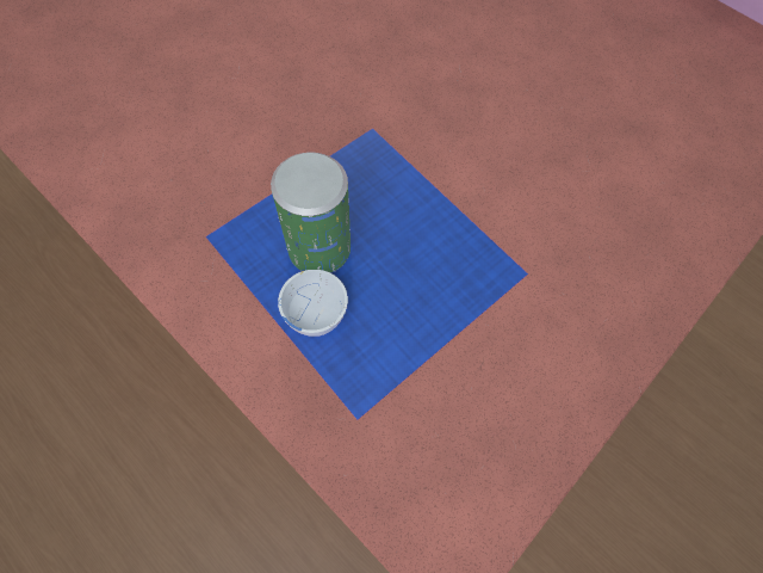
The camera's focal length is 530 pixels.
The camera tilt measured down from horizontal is 65 deg.
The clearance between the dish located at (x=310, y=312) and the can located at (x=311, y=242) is 0.5cm.
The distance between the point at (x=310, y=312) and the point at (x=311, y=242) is 7.9cm.
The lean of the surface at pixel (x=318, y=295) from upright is 90 deg.
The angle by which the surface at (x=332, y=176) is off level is 0 deg.
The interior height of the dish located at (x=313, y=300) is 2.3cm.
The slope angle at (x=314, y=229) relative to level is 90 deg.
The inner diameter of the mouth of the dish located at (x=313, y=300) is 6.1cm.
